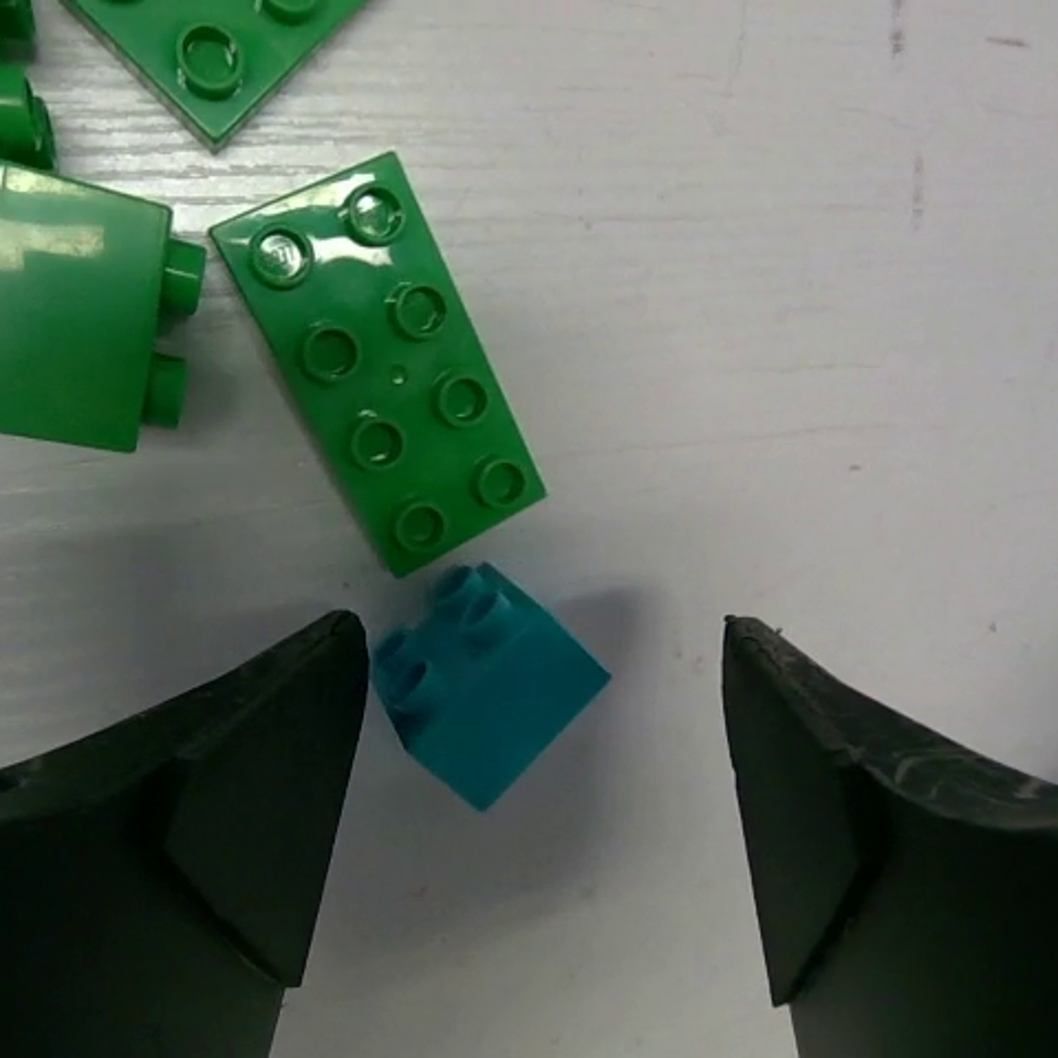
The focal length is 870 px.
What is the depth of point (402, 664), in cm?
14.9
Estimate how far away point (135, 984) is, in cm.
7.3
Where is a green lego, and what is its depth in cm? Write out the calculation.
Pixel: (336, 263)
Edges: (301, 191), (473, 534)
Span in pixels = √((473 − 301)² + (534 − 191)²) = 384 px
Real span ≈ 6.2 cm
Depth = focal length × real span / span in pixels = 870 × 6.2 / 384 = 14.0 cm
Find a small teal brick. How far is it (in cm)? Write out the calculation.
Pixel: (483, 684)
Edges: (408, 752), (544, 610)
Span in pixels = √((544 − 408)² + (752 − 610)²) = 197 px
Real span ≈ 3.1 cm
Depth = focal length × real span / span in pixels = 870 × 3.1 / 197 = 13.7 cm
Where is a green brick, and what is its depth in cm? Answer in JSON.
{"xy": [214, 56], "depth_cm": 12.3}
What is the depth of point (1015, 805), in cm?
7.0
